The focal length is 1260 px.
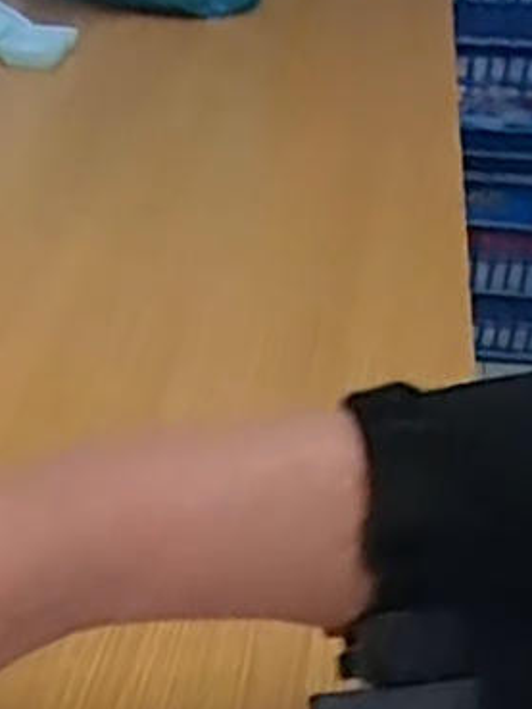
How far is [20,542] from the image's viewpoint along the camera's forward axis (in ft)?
1.051

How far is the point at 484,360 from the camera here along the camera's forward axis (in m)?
2.224

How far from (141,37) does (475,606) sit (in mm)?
919

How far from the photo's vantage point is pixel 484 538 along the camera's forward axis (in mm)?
325

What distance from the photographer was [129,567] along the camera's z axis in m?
0.322

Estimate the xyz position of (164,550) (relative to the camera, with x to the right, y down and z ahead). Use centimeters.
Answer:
(-2.6, 5.1, 32.2)

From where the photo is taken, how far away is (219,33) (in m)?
1.224

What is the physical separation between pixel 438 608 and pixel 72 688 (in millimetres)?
153

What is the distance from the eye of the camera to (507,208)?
6.720 ft

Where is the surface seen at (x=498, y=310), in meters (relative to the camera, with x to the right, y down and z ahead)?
(0.391, -0.071, 2.187)

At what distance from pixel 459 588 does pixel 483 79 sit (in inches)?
65.58

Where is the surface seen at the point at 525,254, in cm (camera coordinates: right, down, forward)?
(42.2, -16.0, 212.7)

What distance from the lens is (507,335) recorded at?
224.7 cm

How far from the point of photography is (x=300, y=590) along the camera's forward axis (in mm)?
325

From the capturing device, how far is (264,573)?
323mm

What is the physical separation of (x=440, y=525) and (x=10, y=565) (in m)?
0.111
